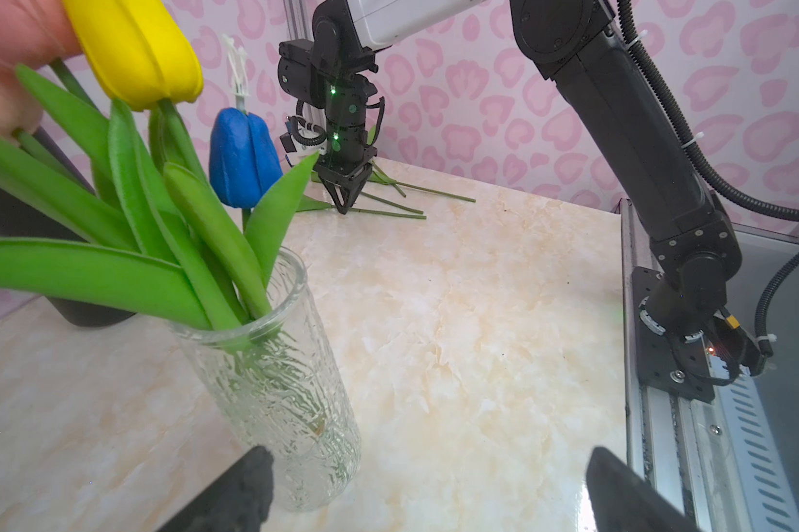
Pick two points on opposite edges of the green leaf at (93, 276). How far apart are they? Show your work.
Actual span ≈ 1.8 cm
Opposite edges: (88, 302), (99, 246)
Apparent span = √((99 - 88)² + (302 - 246)²) = 57 px
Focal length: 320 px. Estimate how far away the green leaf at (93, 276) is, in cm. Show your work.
Distance = focal length · actual span / apparent span = 320 · 1.8 / 57 = 10.1 cm
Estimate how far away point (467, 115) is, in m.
0.685
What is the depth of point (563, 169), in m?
0.671
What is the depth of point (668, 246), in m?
0.325
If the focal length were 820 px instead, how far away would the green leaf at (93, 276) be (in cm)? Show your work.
Distance = focal length · actual span / apparent span = 820 · 1.8 / 57 = 25.9 cm
